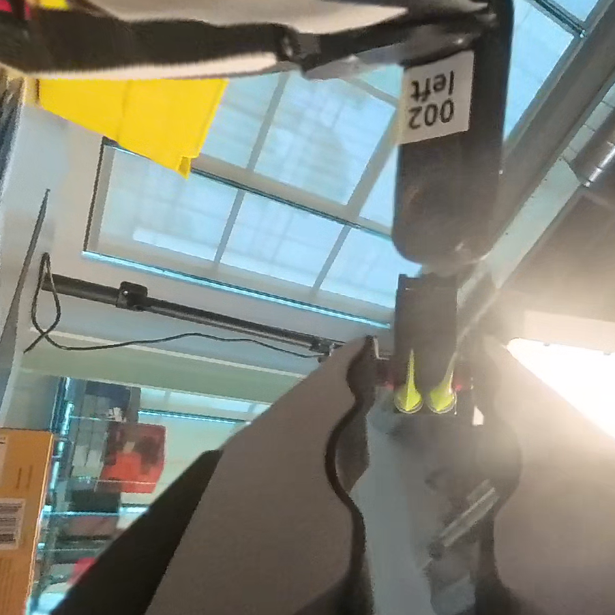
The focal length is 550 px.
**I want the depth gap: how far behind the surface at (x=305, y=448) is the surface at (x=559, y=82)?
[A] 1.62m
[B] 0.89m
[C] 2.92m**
C

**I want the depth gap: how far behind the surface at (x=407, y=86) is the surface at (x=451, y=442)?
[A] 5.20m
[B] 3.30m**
B

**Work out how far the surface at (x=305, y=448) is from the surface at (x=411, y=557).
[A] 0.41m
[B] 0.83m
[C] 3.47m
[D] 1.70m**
C

